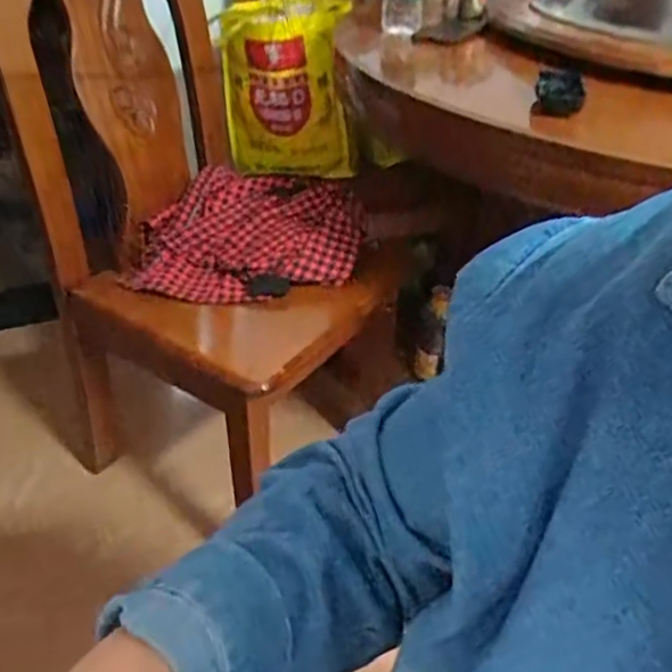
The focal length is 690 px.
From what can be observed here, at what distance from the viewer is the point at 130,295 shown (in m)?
1.071

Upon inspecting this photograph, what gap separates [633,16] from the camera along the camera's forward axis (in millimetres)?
1065

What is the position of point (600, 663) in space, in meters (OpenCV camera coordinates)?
(0.082, 0.102, 0.220)

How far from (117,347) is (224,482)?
0.472 m

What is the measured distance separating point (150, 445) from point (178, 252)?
460mm

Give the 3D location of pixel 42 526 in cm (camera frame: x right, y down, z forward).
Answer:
(-52.7, 34.2, 124.1)

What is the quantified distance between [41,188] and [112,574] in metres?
0.706

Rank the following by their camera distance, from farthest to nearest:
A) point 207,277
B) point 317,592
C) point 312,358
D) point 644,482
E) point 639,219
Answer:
point 207,277
point 312,358
point 317,592
point 639,219
point 644,482

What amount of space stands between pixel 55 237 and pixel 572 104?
2.576 ft

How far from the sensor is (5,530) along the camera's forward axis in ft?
3.930

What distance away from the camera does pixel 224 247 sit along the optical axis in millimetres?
1109

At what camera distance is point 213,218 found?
3.788 ft

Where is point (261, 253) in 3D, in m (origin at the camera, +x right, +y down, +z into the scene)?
(-0.117, -0.130, 1.074)

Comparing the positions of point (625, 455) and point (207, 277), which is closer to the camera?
point (625, 455)

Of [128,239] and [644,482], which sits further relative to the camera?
[128,239]

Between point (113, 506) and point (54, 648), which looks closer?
point (54, 648)

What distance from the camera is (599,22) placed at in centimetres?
107.0

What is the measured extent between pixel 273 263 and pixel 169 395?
1.473 ft

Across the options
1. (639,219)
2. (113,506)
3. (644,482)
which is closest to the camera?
(644,482)

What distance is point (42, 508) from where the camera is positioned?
49.84 inches

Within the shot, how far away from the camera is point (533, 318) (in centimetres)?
25.2

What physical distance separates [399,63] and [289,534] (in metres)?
0.976

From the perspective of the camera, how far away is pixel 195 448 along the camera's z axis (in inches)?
56.15
